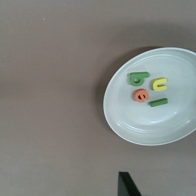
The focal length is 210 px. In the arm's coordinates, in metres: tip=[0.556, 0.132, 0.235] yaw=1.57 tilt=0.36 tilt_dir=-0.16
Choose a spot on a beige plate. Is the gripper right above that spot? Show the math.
Beige plate: at (188, 126)
Spot straight below the gripper: (72, 74)
Error right in the picture ≈ 0.225 m
Error up in the picture ≈ -0.100 m
Picture right, in the arm's axes = (cos(yaw), sin(yaw)) = (cos(1.57), sin(1.57)) = (0.001, 1.000)
Picture up, in the arm's axes = (-sin(yaw), cos(yaw)) = (-1.000, 0.001)
Move = error right * picture right + error up * picture up = 0.225 * (0.001, 1.000) + (-0.100) * (-1.000, 0.001) = (0.100, 0.225) m
New position = tip + move = (0.556, 0.132) + (0.100, 0.225) = (0.656, 0.357) m
Length of the move = sqrt(0.100^2 + 0.225^2) = 0.246 m
Lined up (within 0.02 m)? 0.246 >= 0.02, so no
